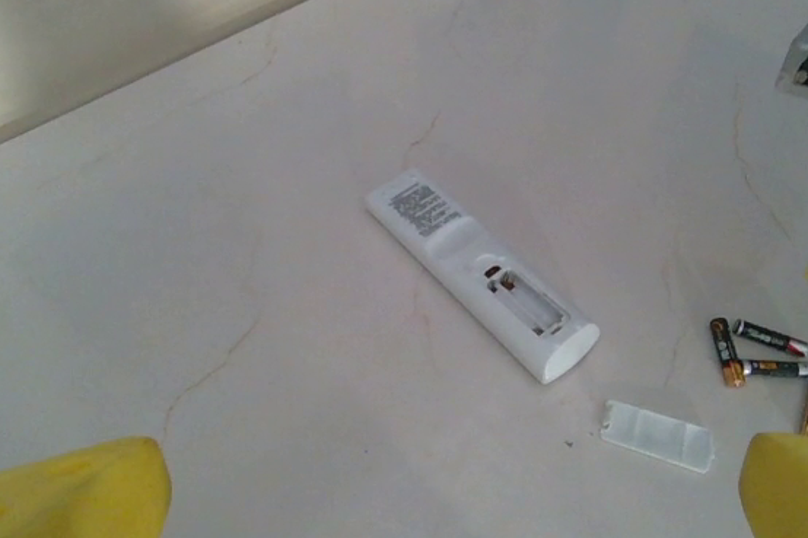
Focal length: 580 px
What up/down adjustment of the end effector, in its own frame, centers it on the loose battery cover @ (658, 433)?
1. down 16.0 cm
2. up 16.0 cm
1
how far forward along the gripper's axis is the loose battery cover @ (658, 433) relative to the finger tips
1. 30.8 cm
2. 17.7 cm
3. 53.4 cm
2
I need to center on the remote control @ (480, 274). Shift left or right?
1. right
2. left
1
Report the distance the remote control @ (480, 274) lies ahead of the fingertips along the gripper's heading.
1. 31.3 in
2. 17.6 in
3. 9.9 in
3
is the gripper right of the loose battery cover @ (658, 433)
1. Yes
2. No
2
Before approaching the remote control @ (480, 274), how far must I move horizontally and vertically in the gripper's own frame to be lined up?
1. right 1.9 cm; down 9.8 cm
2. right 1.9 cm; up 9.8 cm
1
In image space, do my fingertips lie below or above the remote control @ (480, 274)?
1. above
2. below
2
